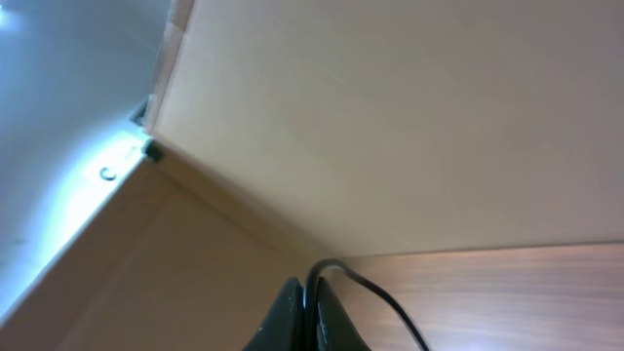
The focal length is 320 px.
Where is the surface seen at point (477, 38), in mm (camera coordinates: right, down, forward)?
(191, -154, 355)

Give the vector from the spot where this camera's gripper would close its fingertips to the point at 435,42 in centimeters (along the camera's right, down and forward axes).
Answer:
(15.3, -19.5, 28.5)

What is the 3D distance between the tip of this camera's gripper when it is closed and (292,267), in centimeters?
101.7

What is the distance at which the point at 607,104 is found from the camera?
352 millimetres

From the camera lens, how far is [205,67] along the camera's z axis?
61.0cm

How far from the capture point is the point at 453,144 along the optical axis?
0.498 metres

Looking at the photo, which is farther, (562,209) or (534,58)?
(562,209)

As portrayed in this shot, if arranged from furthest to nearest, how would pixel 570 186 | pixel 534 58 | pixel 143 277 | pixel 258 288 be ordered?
pixel 258 288
pixel 143 277
pixel 570 186
pixel 534 58

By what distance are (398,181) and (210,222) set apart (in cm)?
61.5

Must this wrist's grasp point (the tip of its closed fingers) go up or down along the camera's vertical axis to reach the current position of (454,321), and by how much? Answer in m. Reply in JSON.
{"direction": "down", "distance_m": 0.270}

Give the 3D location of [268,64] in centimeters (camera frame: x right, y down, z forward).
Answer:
(-6.7, -18.5, 53.1)

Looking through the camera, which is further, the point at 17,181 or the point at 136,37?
the point at 136,37

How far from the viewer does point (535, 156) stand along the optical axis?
449 millimetres

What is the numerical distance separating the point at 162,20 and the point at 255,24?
7.004ft

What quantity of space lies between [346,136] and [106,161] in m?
1.855

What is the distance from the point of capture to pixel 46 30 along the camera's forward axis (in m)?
1.876

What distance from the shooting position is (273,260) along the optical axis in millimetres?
1046

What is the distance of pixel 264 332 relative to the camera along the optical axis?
60 mm

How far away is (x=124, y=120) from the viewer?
199.5 cm

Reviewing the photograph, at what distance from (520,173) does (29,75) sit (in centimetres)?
240.4

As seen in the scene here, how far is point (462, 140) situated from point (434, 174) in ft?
0.343

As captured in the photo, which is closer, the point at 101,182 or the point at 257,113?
the point at 257,113

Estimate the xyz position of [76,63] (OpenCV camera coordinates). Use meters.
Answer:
(-1.422, -0.680, 1.917)

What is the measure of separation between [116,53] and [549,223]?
239.2 centimetres

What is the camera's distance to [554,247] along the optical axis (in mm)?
584

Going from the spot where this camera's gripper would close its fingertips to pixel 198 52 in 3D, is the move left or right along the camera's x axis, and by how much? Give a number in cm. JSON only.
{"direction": "left", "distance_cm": 20.3}

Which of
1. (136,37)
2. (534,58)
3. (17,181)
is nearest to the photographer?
(534,58)
